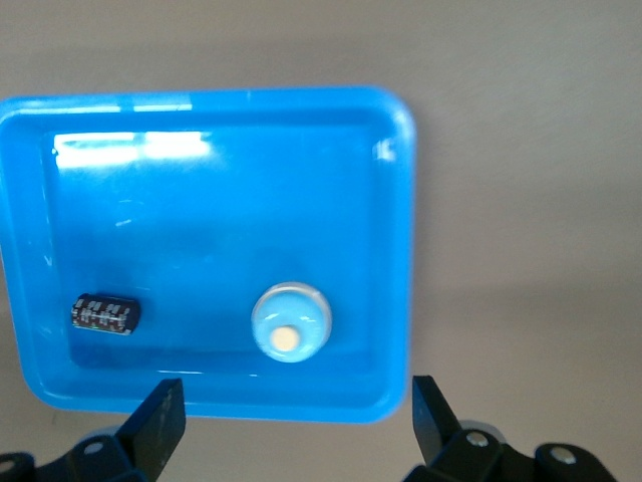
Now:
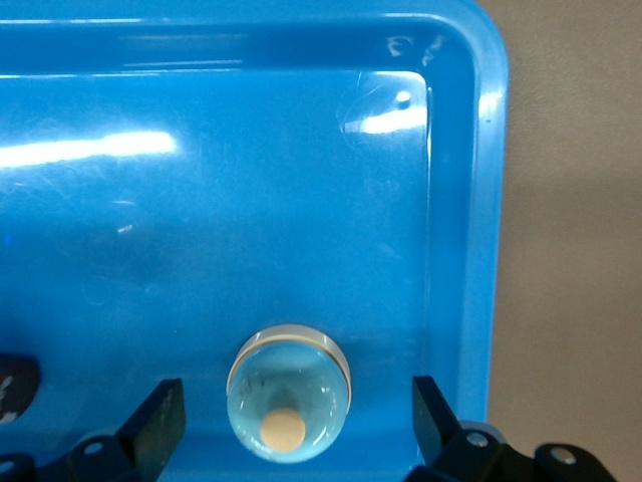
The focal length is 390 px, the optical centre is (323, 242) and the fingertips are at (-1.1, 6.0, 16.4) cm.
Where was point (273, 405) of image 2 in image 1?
[280, 325]
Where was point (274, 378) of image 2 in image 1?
[282, 310]
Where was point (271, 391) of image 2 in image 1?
[279, 317]
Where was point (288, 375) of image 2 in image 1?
[290, 309]
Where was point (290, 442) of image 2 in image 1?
[290, 345]
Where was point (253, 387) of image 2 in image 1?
[269, 315]
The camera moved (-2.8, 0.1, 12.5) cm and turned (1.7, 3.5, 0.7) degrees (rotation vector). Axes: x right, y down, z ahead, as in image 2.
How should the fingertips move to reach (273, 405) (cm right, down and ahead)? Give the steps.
Match in image 1: (280, 325)
Lens distortion: small
Corrected for the turn = (280, 325) rotated by (-1.7, -3.5, -0.7) degrees = (256, 339)
Parallax in y = 339 - 405 = -66 px
Pixels from centre = 339 - 242 = 97 px
Depth = (focal length * move down - pixels from centre * move ahead) / parallax = (390 * 0.1 - 97 * 12.5) / (-66) = (39 - 1212.5) / (-66) = -1173.5 / (-66) = 17.8 cm
Right of the camera = (x - centre x) * depth / focal length = (273 - 323) * 17.8 / 390 = -2.3 cm
Down from the camera = (y - centre y) * depth / focal length = (405 - 242) * 17.8 / 390 = 7.4 cm
Offset = (right, down, depth) - fingertips = (-2.3, 7.4, 17.8) - (-1.1, 6.0, 16.4) = (-1.2, 1.4, 1.4) cm
Would the fingertips close on that exact spot? maybe
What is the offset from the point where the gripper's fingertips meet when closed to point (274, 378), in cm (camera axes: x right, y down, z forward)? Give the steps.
Match in image 1: (282, 310)
Lens distortion: small
Corrected for the turn = (282, 310) rotated by (-1.7, -3.5, -0.7) degrees = (258, 323)
Parallax in y = 323 - 378 = -55 px
Pixels from centre = 323 - 242 = 81 px
Depth = (focal length * move down - pixels from centre * move ahead) / parallax = (390 * 0.1 - 81 * 12.5) / (-55) = (39 - 1012.5) / (-55) = -973.5 / (-55) = 17.7 cm
Right of the camera = (x - centre x) * depth / focal length = (274 - 323) * 17.7 / 390 = -2.2 cm
Down from the camera = (y - centre y) * depth / focal length = (378 - 242) * 17.7 / 390 = 6.2 cm
Offset = (right, down, depth) - fingertips = (-2.2, 6.2, 17.7) - (-1.1, 6.0, 16.4) = (-1.1, 0.2, 1.3) cm
Would the fingertips close on that exact spot? maybe
